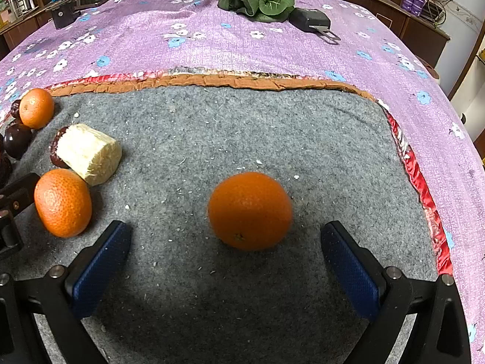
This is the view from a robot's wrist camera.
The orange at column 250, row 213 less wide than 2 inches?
Yes
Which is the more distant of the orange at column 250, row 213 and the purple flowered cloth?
The purple flowered cloth
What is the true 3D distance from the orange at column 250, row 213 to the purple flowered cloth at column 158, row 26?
11.6 inches
